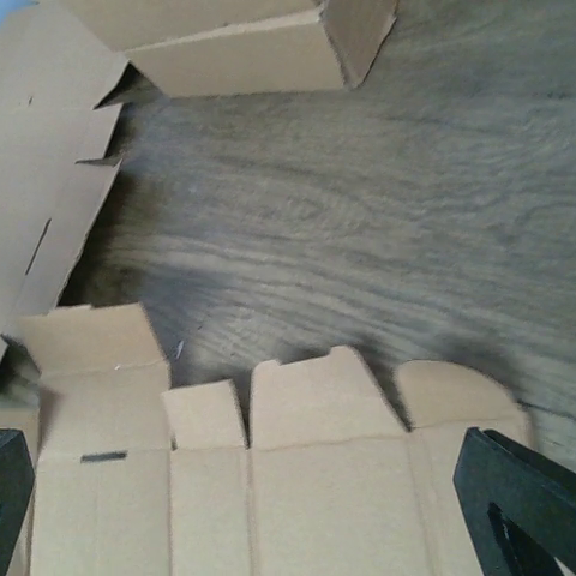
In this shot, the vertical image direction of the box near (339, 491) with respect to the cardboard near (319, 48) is down.
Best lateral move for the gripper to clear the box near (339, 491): left.
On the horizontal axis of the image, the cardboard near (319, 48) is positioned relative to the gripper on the right.
